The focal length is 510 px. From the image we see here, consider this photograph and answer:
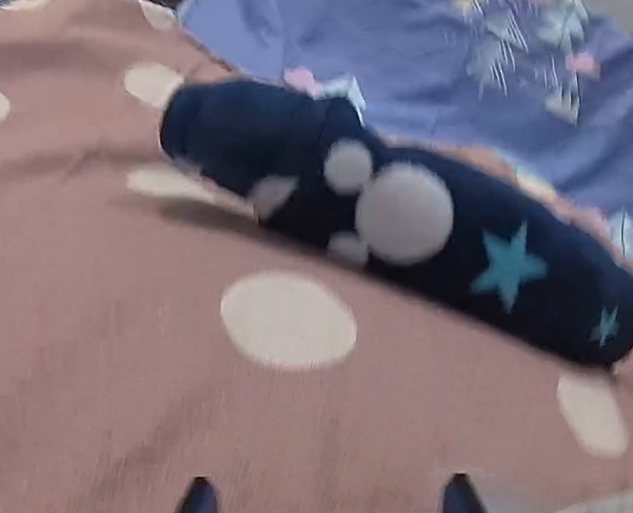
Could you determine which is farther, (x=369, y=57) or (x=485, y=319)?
(x=369, y=57)

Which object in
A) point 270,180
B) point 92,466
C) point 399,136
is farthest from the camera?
point 399,136

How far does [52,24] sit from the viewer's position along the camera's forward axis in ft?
1.360

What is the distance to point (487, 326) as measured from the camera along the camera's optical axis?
1.063 ft

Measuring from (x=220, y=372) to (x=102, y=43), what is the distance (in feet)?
1.355

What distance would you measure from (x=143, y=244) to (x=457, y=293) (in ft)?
0.644

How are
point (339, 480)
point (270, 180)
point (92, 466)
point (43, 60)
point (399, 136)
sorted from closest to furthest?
point (92, 466), point (339, 480), point (270, 180), point (43, 60), point (399, 136)

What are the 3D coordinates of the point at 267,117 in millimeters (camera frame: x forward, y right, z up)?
(299, -29, 85)

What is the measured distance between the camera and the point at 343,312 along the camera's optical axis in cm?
26.2

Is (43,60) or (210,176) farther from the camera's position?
(43,60)

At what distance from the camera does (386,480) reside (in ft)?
0.593

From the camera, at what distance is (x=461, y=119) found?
2.895ft

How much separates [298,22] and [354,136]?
0.645 meters

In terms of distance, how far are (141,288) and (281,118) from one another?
0.440 ft

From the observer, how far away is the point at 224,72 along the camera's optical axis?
605 mm

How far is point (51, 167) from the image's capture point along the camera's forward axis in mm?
309

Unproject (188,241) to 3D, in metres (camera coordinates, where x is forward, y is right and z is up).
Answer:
(0.281, -0.071, 0.010)

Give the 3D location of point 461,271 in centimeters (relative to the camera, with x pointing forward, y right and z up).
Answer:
(32.2, 9.3, -0.8)

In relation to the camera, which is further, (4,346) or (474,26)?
(474,26)

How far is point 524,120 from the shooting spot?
88.7 cm

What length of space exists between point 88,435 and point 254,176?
0.197 metres

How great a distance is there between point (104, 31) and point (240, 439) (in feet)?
1.543

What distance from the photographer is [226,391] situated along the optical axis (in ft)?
0.636
